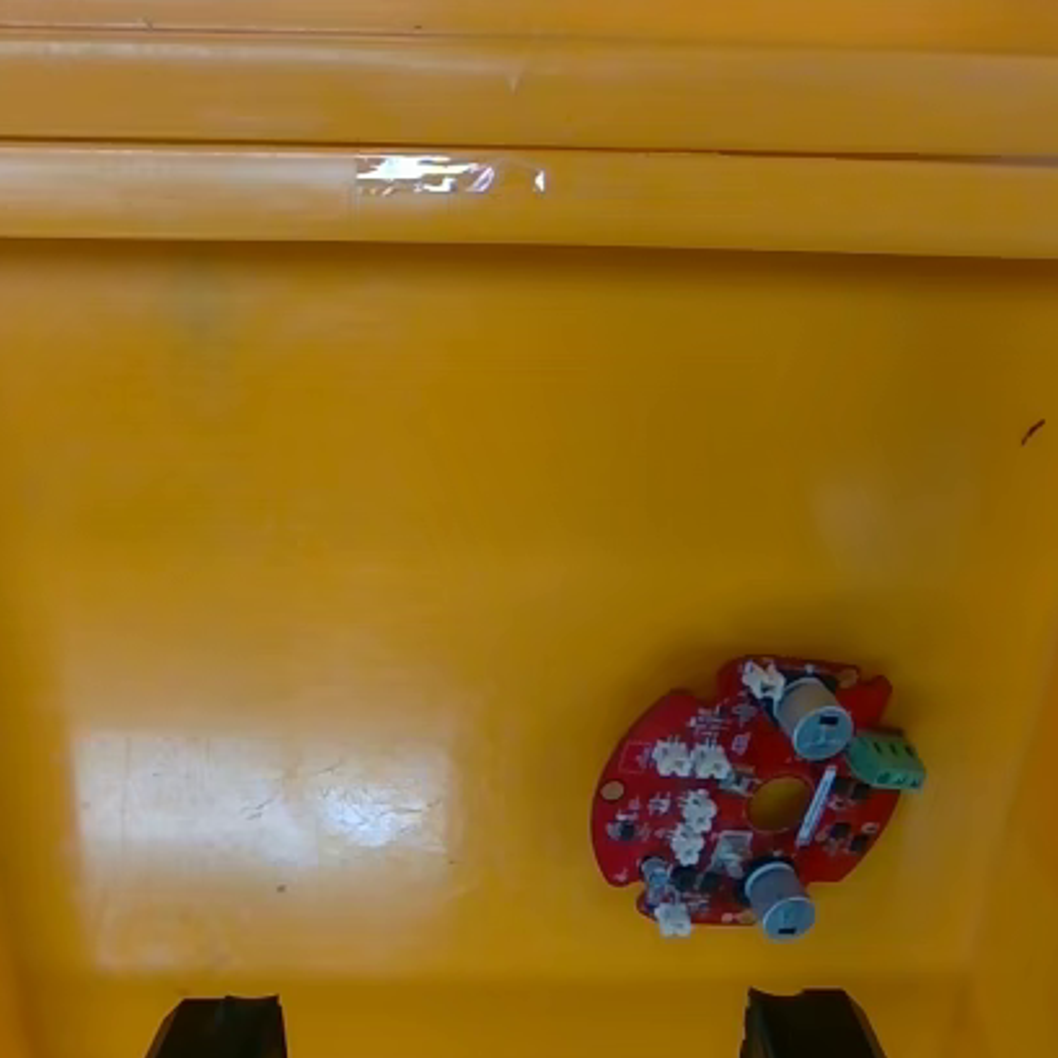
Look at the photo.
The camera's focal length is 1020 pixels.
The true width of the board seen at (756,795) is nine centimetres.
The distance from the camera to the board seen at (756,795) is twenty-eight centimetres.
